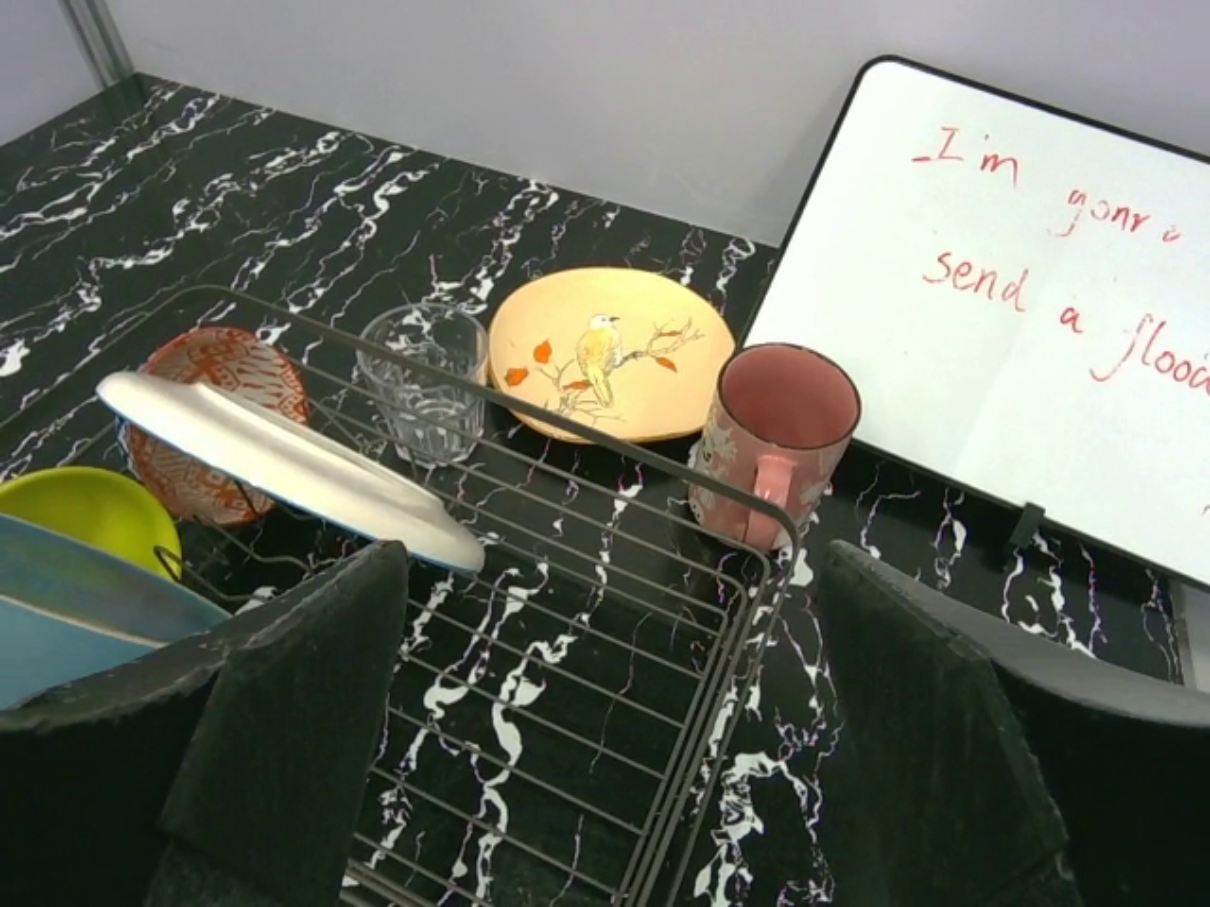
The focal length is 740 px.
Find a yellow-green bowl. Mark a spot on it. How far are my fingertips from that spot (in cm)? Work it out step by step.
Where the fingertips would meet: pixel (603, 558), depth ≈ 14.9 cm
Yellow-green bowl: pixel (99, 509), depth ≈ 39.1 cm
Ahead = object depth - fingertip depth = 39.1 - 14.9 = 24.2 cm
Right of the fingertips ≈ -27.2 cm
Down from the fingertips ≈ 0.6 cm
Straight-line distance = √(ahead² + right² + down²) = √(24.2² + (-27.2)² + 0.6²) = 36.4 cm
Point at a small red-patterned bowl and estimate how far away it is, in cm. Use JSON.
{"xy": [224, 358], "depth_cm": 43.8}
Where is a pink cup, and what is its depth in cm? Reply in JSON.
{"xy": [783, 416], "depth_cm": 46.6}
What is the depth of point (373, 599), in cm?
12.8
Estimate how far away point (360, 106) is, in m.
0.78
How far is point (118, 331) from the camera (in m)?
0.59
